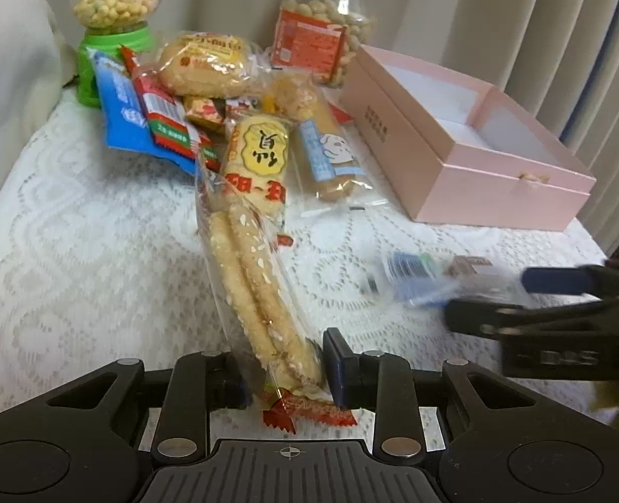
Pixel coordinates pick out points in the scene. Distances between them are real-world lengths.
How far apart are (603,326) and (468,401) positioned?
4.37 inches

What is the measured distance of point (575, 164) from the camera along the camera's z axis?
0.30 meters

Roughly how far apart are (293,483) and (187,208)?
191 millimetres

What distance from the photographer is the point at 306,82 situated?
0.29m

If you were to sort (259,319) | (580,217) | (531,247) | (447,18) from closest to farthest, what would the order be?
(259,319)
(531,247)
(447,18)
(580,217)

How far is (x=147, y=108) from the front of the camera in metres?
0.21

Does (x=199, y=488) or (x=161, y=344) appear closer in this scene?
(x=199, y=488)

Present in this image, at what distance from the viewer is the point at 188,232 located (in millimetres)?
206

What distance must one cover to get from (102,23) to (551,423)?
35.3cm

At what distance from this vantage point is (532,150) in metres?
0.35

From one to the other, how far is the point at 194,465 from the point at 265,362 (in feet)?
0.19

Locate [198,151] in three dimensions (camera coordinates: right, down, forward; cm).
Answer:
(-7.0, -6.3, 22.8)

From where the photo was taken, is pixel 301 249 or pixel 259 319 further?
pixel 301 249

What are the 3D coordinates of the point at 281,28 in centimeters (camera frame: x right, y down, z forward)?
(-3.0, -25.6, 38.2)

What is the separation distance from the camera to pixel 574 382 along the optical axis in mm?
193

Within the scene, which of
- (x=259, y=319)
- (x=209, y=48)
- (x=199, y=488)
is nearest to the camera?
(x=199, y=488)

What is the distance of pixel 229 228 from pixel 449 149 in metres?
0.16

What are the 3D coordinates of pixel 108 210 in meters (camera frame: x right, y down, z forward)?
(-0.118, -0.024, 0.202)

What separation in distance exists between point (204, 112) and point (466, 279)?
0.677 feet

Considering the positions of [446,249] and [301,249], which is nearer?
[301,249]

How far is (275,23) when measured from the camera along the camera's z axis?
41.9 cm

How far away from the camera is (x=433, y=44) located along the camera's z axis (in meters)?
0.50

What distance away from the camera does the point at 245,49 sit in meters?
0.25
